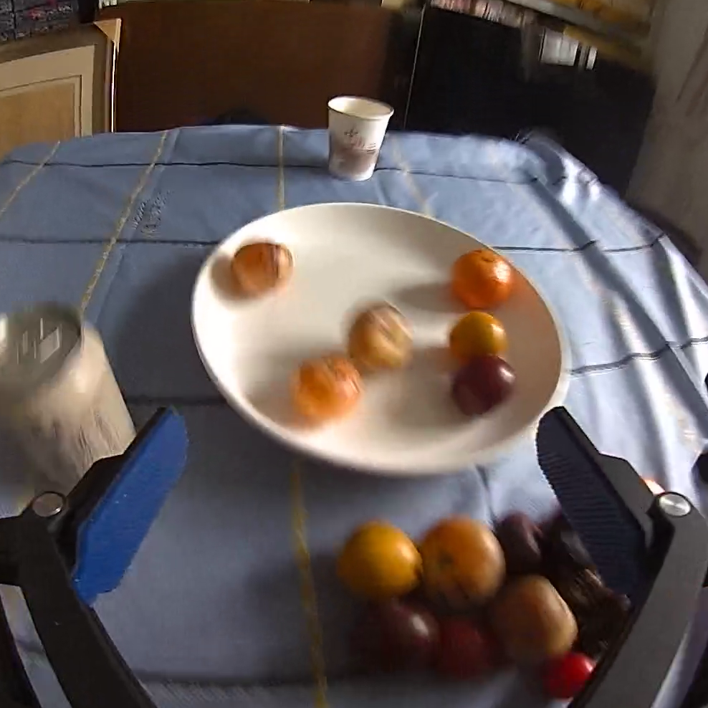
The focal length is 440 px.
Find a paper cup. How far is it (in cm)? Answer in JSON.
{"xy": [357, 122], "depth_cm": 45.3}
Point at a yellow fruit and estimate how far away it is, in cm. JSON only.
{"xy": [380, 561], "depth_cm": 16.6}
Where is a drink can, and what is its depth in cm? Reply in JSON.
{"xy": [50, 380], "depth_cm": 14.5}
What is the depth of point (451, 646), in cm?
14.5
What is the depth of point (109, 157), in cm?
47.3
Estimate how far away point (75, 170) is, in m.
0.436
